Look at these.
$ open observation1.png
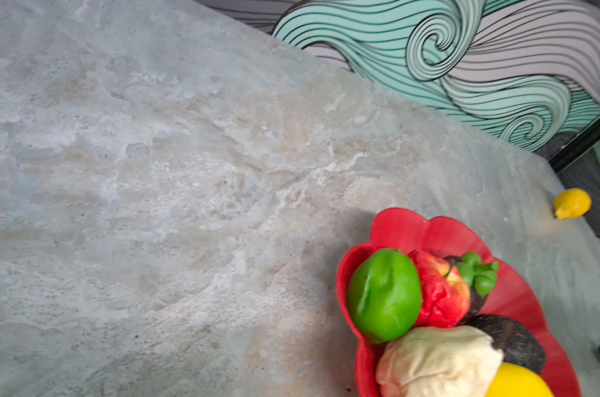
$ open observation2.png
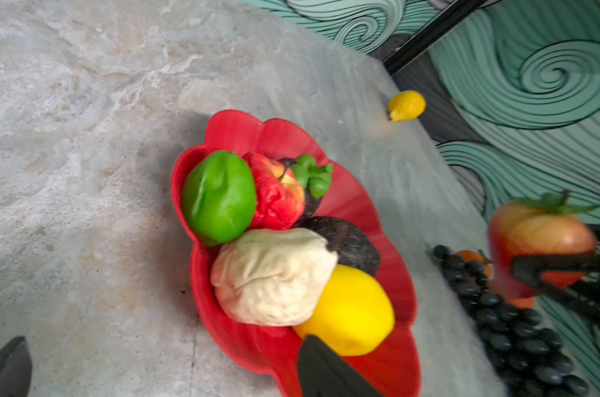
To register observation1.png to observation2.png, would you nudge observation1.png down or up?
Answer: Up.
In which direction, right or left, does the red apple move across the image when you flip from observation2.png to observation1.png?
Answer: Right.
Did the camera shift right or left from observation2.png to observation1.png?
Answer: Left.
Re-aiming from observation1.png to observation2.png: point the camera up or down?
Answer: Down.
